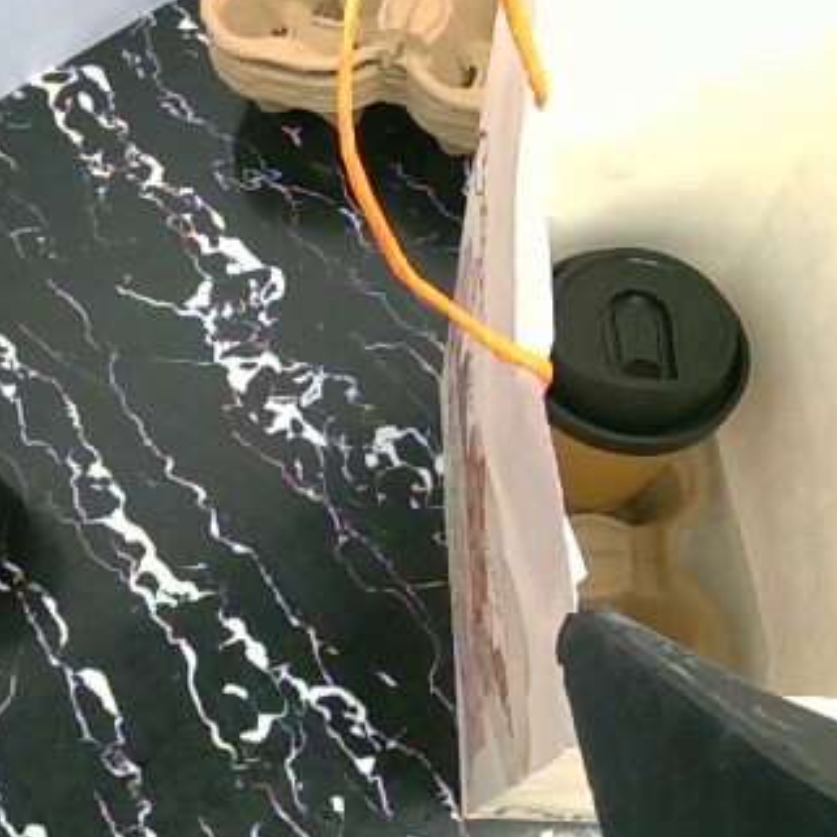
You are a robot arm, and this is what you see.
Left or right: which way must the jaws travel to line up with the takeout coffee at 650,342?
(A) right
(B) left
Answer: A
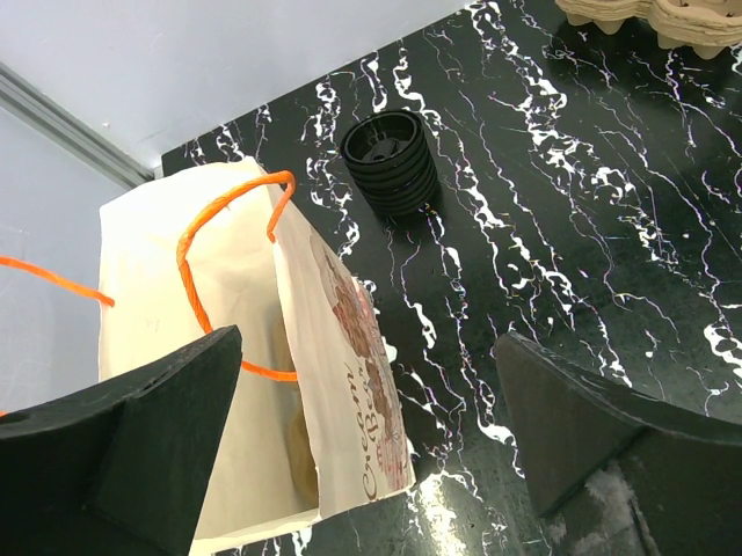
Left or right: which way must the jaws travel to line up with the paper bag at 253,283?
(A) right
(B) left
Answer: B
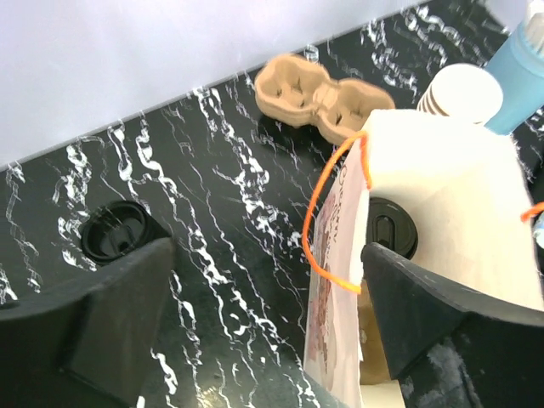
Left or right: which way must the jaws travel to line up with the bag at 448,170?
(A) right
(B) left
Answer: A
